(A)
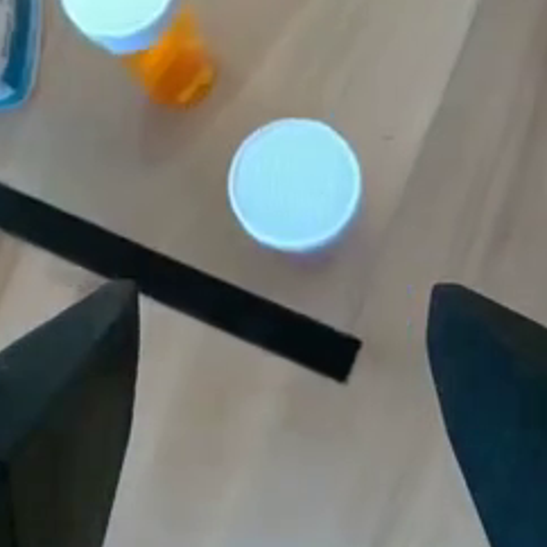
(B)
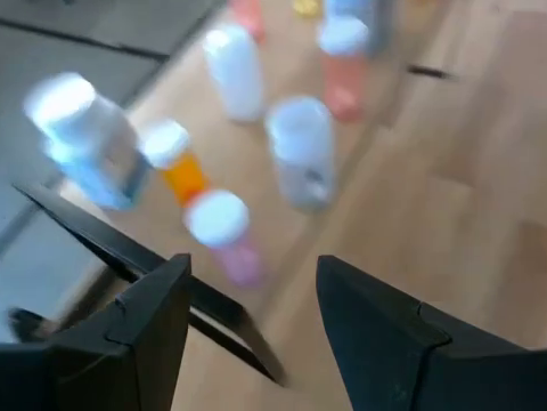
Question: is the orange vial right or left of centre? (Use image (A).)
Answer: left

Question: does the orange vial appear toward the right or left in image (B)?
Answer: left

